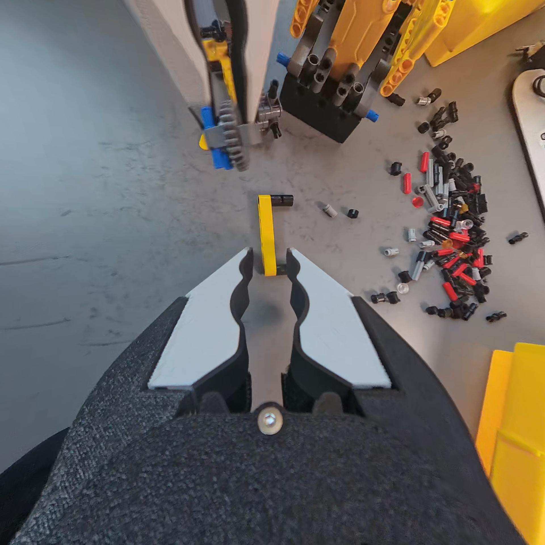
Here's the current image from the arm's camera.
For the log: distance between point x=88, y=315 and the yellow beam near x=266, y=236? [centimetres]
11.7 cm
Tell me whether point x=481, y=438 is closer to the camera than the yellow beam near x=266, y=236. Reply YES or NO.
NO
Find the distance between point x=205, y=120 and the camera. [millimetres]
101 mm
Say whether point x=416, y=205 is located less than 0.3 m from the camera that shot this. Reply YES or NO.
YES
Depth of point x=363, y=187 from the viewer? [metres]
0.178 m
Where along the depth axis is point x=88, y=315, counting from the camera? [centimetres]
13.6 cm
